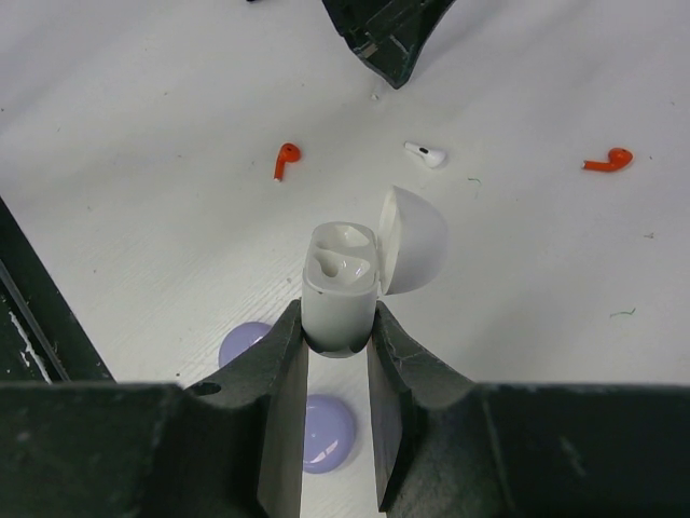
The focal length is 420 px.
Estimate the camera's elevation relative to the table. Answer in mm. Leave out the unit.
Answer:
305
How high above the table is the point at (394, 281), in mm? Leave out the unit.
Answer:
192
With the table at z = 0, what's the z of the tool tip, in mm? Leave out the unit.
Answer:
158
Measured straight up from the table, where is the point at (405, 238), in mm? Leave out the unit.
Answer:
198
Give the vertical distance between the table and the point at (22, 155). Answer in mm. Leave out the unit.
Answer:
0
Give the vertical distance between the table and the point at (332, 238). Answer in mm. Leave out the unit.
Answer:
190
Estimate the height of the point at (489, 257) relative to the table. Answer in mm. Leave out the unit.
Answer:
0
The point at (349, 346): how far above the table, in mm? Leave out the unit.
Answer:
188
